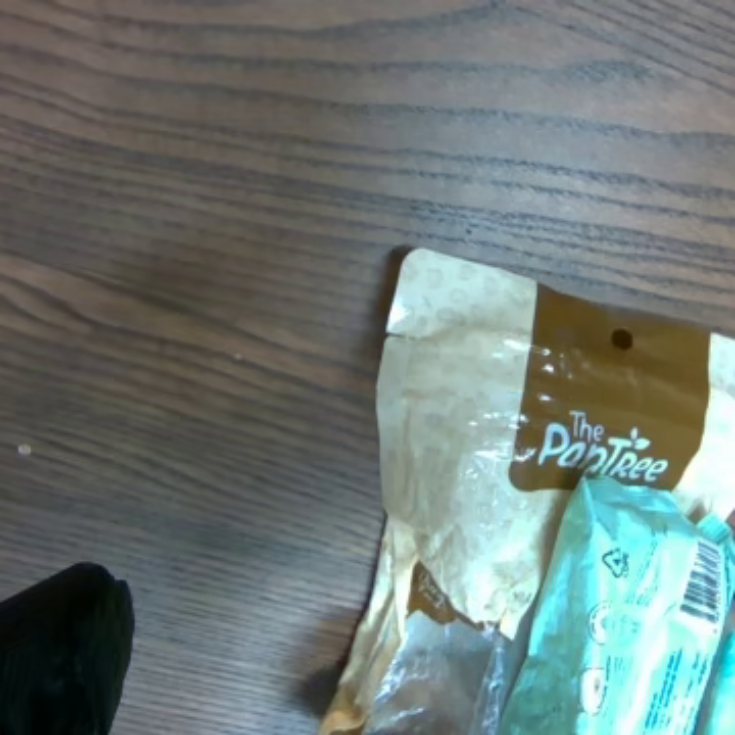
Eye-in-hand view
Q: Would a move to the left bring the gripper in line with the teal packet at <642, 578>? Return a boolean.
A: false
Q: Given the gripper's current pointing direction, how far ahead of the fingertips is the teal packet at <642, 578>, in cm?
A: 8.2
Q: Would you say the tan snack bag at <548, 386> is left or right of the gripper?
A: right
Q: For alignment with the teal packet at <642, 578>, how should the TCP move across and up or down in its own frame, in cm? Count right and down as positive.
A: (6.1, 7.3)
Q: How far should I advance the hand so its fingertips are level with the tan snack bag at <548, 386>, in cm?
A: 10.7
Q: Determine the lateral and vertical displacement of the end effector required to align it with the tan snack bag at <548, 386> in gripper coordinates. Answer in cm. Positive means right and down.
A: (3.2, 2.1)
